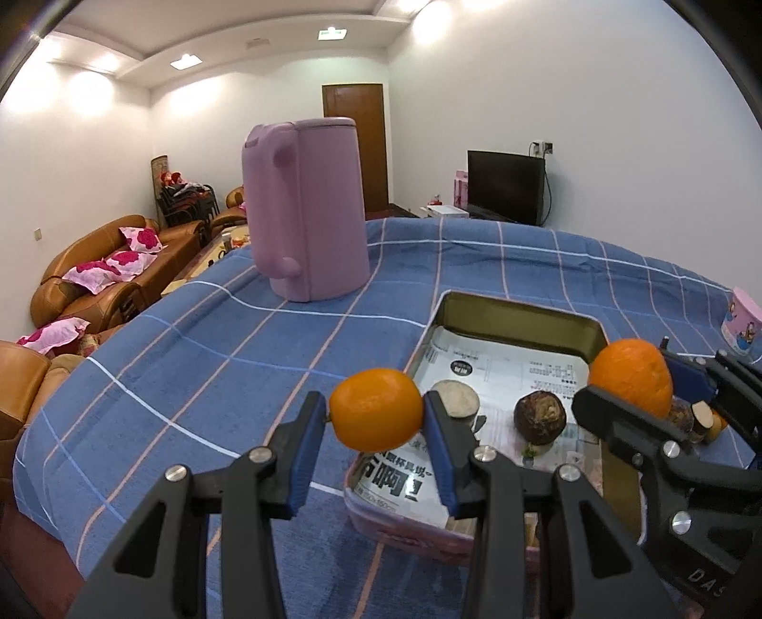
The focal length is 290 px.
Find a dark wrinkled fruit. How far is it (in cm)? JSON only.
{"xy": [538, 413], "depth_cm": 15.8}
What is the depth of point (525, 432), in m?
0.161
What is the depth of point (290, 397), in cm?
21.0
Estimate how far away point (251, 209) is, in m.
0.236
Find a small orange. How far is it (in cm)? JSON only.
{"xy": [376, 407], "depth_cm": 10.5}
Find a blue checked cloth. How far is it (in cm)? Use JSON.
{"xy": [194, 383], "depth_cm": 22.1}
